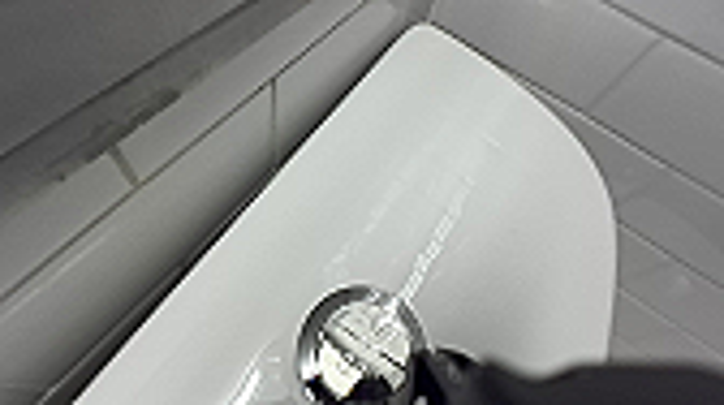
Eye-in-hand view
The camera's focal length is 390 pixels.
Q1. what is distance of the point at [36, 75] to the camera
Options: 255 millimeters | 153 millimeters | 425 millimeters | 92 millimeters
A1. 92 millimeters

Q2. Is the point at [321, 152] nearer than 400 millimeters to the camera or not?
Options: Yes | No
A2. Yes

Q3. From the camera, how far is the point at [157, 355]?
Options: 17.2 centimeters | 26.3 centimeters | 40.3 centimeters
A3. 17.2 centimeters

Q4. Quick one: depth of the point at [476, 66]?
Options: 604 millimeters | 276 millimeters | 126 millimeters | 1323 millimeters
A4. 276 millimeters

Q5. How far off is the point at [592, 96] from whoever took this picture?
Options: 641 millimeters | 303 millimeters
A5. 303 millimeters

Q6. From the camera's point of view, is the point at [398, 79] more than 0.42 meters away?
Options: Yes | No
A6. No

